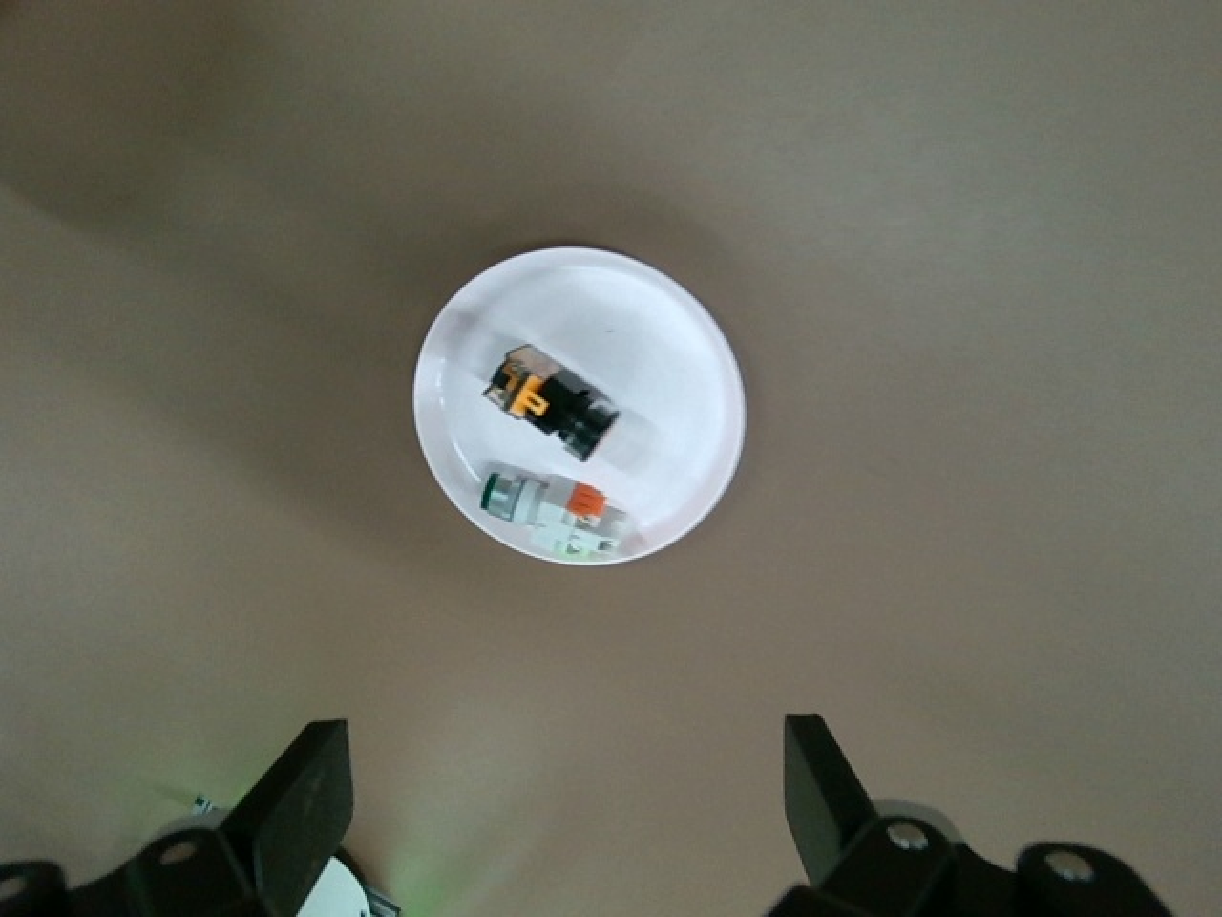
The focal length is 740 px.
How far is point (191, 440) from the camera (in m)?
0.463
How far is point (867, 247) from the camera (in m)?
0.375
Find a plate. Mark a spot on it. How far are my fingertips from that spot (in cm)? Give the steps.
Where the fingertips would meet: pixel (566, 730), depth ≈ 16.4 cm
Plate: pixel (604, 314), depth ≈ 40.0 cm
Forward = object depth − fingertip depth = 40.0 − 16.4 = 23.6 cm
Right of the fingertips ≈ 0.5 cm
Down from the fingertips ≈ -13.9 cm
Total distance = √(forward² + right² + down²) = √(23.6² + 0.5² + (-13.9)²) = 27.4 cm
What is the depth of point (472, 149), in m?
0.381
